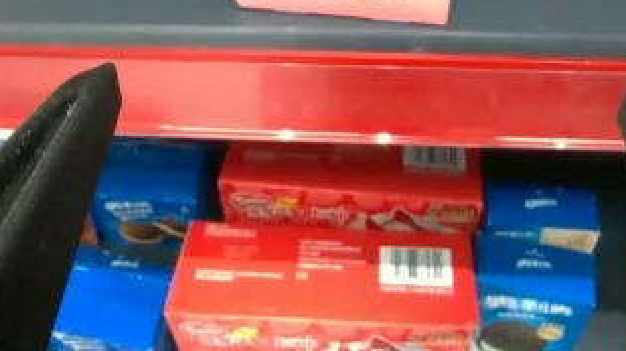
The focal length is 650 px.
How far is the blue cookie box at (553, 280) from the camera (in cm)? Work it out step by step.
Actual size ≈ 9.0 cm
Edges: (478, 276), (594, 283)
Size in pixels = √((594 − 478)² + (283 − 276)²) = 116 px
Distance = focal length × actual size / size in pixels = 650 × 9.0 / 116 = 50.4 cm
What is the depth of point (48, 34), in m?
0.273
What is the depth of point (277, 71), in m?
0.253
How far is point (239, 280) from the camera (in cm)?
48.7
